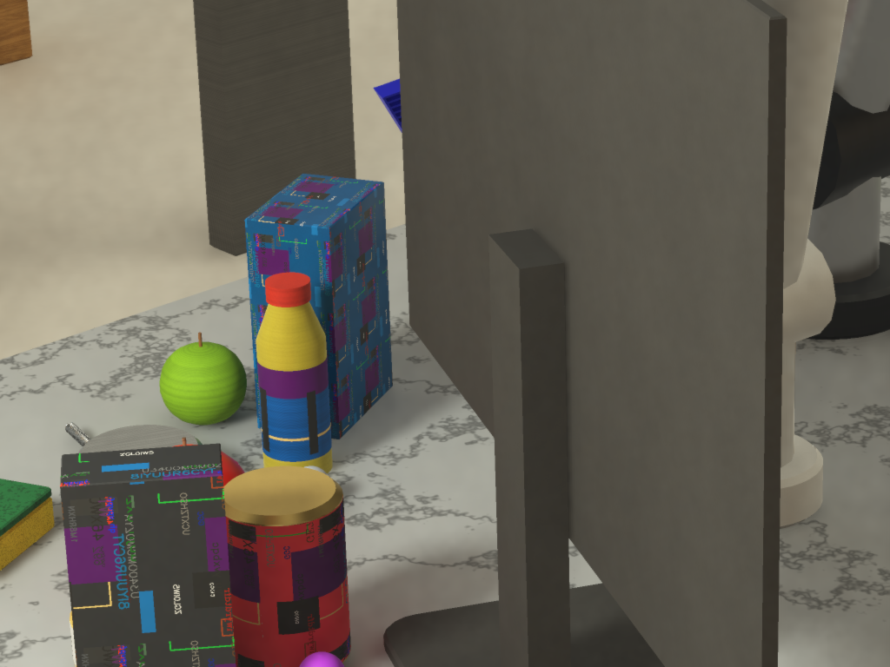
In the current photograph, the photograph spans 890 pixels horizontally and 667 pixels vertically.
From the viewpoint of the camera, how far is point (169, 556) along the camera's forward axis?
1601 millimetres

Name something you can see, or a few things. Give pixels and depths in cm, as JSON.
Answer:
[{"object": "can", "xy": [287, 566], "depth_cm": 166.6}]

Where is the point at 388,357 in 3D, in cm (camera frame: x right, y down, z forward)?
(-4.1, 1.7, 207.8)

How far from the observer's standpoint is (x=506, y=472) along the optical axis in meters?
1.618

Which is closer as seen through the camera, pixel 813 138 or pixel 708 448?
pixel 708 448

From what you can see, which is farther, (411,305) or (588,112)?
(411,305)

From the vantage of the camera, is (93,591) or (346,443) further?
(346,443)

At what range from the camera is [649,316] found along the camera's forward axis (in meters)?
1.421

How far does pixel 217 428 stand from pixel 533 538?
19.16 inches

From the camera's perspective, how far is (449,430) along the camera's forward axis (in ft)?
6.632

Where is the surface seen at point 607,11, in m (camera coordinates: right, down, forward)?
(0.079, -0.157, 1.419)

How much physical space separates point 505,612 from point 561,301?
211mm

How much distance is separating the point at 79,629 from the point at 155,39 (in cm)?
344.7

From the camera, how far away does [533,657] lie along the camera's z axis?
5.338 ft

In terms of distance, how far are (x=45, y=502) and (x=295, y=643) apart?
273 mm

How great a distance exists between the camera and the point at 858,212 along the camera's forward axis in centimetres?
214.1

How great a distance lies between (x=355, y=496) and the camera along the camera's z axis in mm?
1929

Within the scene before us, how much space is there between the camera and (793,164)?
1.767 metres
